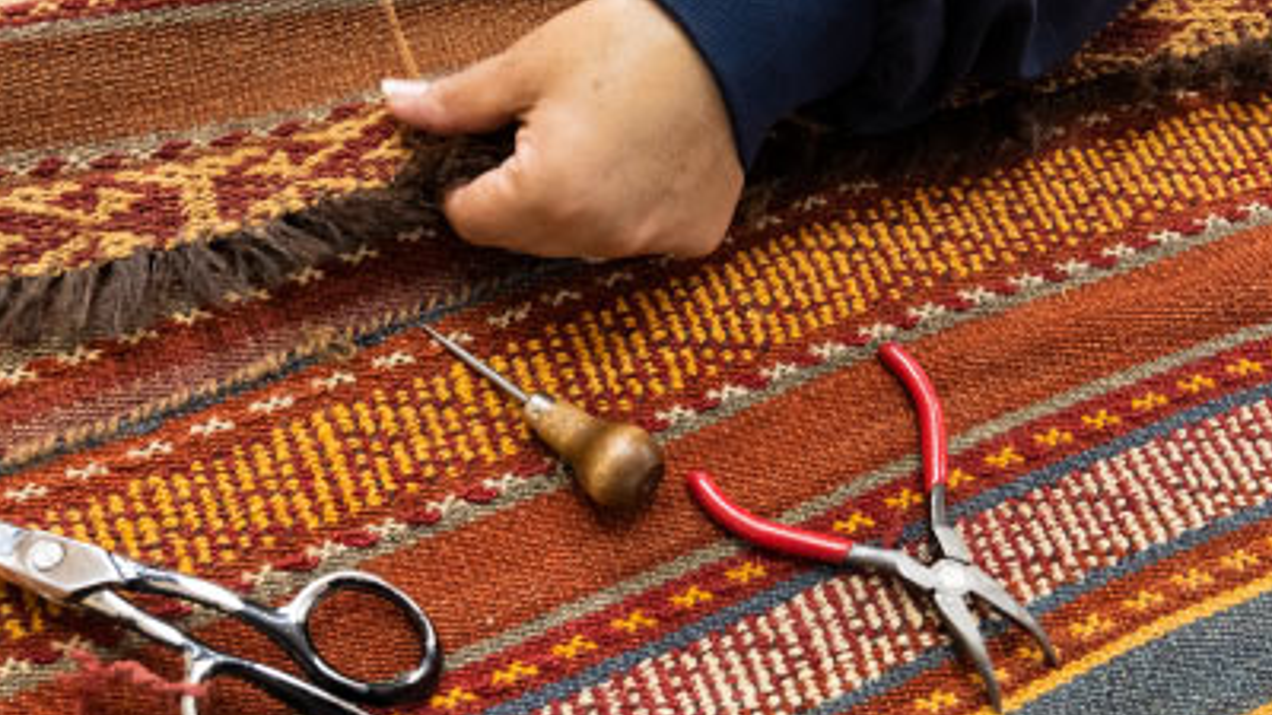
Measured from the camera, the awl with wooden handle is 58 centimeters away.
Measured from the camera, the red-handled pliers is 59 centimeters away.
Measured from the camera, the scissors at x=201, y=665 is 54 centimeters away.
Measured from the camera, the surface at x=1229, y=128 is 69 centimeters away.
Measured from the camera, the surface at x=844, y=338 is 63 centimeters away.
Measured from the camera, the surface at x=831, y=239 is 65 centimeters away.
The depth of the surface at x=863, y=306 is 64 centimeters.
